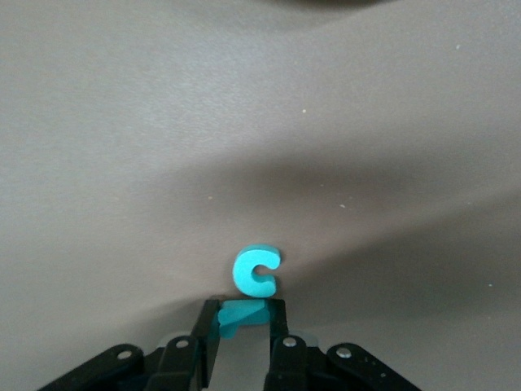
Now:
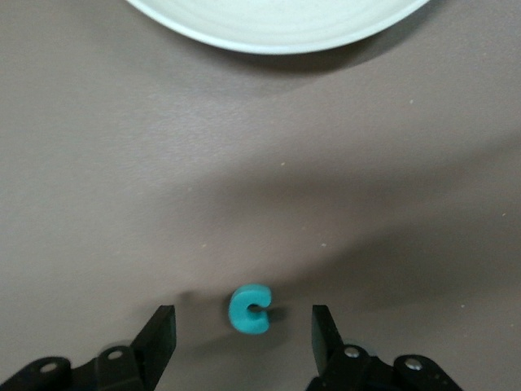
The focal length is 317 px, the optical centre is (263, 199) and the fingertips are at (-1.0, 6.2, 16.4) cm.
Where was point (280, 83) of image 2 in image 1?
[309, 16]
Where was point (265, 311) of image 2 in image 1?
[273, 274]
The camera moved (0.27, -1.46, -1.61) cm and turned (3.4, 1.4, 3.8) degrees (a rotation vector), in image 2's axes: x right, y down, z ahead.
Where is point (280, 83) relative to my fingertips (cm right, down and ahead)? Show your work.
Same point in image 1: (309, 16)
Lens distortion: small
With the camera's turn undone = (309, 16) rotated by (-3.4, -1.4, -3.8) degrees = (289, 38)
Disparity in y = 38 − 83 = -45 px
Pixels from centre = 38 − 199 = -161 px
Depth = (focal length × move down − pixels from centre × move ahead) / disparity = (317 × (-1.46) − (-161) × (-1.61)) / (-45) = (-462.82 − 259.21) / (-45) = -722.03 / (-45) = 16.0 cm
Right of the camera = (x − centre x) × depth / focal length = (280 − 263) × 16.0 / 317 = 0.9 cm
Down from the camera = (y − centre y) × depth / focal length = (83 − 199) × 16.0 / 317 = -5.9 cm
Offset = (right, down, depth) − fingertips = (0.9, -5.9, 16.0) − (-1.0, 6.2, 16.4) = (1.9, -12.1, -0.4) cm
Between the fingers? no
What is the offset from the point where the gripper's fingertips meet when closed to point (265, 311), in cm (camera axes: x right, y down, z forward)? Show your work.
Same point in image 1: (273, 274)
Lens distortion: small
With the camera's turn undone = (273, 274) rotated by (-3.4, -1.4, -3.8) degrees = (271, 294)
Disparity in y = 294 − 311 = -17 px
Pixels from centre = 294 − 199 = 95 px
Depth = (focal length × move down − pixels from centre × move ahead) / disparity = (317 × (-1.46) − 95 × (-1.61)) / (-17) = (-462.82 − (-152.95)) / (-17) = -309.87 / (-17) = 18.2 cm
Right of the camera = (x − centre x) × depth / focal length = (265 − 263) × 18.2 / 317 = 0.1 cm
Down from the camera = (y − centre y) × depth / focal length = (311 − 199) × 18.2 / 317 = 6.4 cm
Offset = (right, down, depth) − fingertips = (0.1, 6.4, 18.2) − (-1.0, 6.2, 16.4) = (1.1, 0.2, 1.8) cm
Between the fingers? no
